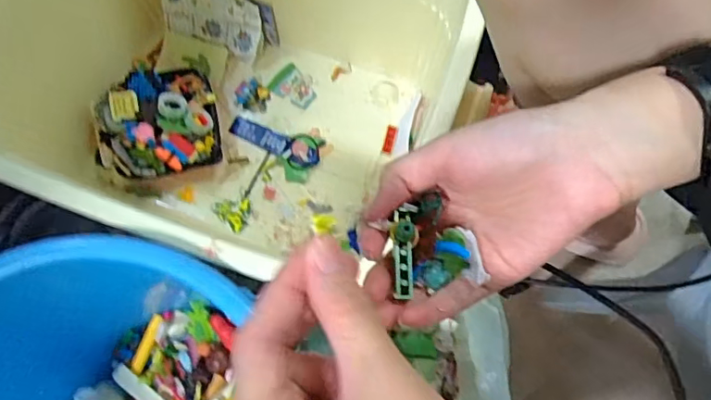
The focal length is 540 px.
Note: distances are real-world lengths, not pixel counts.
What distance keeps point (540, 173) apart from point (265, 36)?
0.606 m

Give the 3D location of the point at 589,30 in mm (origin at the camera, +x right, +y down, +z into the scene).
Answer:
(129, -94, 299)

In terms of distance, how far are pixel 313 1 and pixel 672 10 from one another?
473 mm

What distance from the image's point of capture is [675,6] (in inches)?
11.10

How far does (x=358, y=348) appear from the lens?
182 millimetres

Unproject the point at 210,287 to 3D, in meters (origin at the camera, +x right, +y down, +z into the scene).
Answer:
(-0.110, 0.067, 0.412)

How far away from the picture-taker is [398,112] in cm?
75.7

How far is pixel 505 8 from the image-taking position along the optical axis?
0.323 metres

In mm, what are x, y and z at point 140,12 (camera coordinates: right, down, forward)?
(-312, -272, 784)

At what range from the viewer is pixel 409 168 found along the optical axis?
274 mm

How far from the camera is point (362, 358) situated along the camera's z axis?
0.180 meters

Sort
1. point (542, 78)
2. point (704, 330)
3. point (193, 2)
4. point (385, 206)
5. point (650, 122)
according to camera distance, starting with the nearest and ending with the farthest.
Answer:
point (650, 122) → point (385, 206) → point (542, 78) → point (704, 330) → point (193, 2)

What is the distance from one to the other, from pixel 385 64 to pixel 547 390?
1.571 feet

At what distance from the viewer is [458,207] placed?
28.9 centimetres

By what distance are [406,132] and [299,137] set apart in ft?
0.493

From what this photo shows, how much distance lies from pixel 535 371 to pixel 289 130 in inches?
18.15

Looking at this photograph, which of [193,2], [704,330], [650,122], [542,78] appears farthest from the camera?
[193,2]

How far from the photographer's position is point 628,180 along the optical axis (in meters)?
0.244

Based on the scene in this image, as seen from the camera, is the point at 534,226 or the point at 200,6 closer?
the point at 534,226

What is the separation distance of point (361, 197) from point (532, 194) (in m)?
0.474

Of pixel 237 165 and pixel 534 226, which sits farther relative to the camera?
pixel 237 165

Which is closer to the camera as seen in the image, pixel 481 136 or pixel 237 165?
pixel 481 136

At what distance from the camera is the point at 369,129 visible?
29.86 inches
